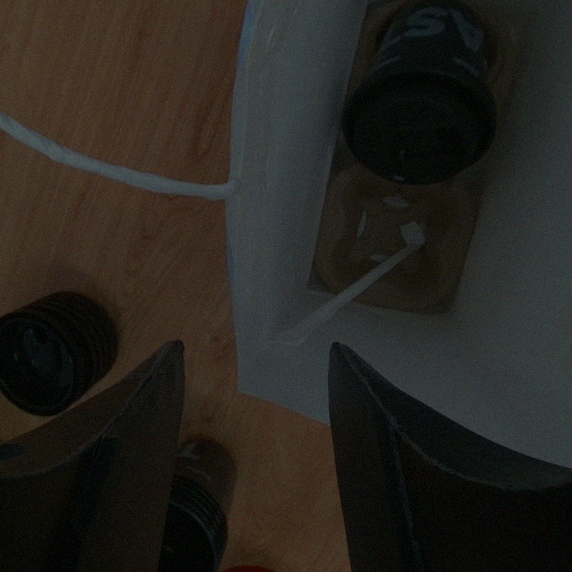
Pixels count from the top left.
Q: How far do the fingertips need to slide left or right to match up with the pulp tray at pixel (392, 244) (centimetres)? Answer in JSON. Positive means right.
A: {"right_cm": 10.7}
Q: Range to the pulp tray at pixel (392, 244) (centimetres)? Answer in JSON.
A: {"result_cm": 41.5}
